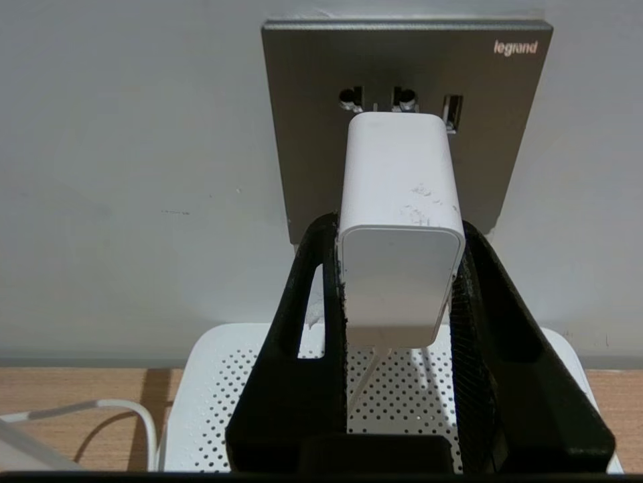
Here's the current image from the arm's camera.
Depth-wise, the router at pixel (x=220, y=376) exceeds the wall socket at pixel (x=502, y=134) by eight centimetres.
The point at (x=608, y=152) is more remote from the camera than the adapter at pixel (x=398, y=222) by five centimetres.
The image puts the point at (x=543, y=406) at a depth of seven centimetres.
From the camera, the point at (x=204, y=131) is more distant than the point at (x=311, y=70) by three centimetres.
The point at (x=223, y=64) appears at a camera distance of fourteen centimetres.
